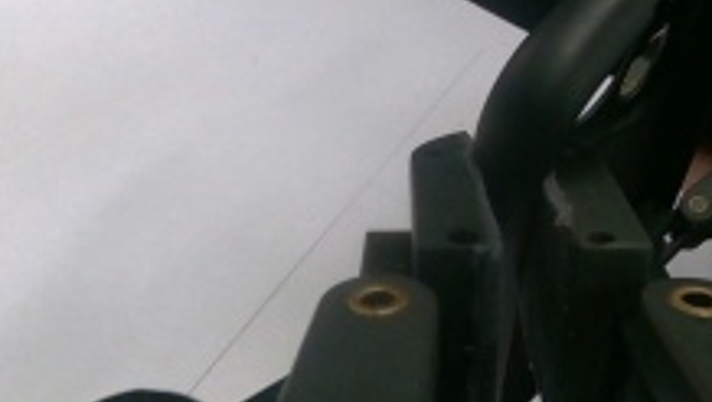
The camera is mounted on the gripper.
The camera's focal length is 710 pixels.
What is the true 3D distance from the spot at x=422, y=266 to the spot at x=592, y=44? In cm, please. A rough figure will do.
4 centimetres.

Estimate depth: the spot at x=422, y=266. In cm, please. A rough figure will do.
9 centimetres.

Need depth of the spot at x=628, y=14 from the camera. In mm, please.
98 millimetres.

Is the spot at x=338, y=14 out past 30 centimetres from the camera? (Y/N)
Y.

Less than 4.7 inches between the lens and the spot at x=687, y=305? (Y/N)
Y.

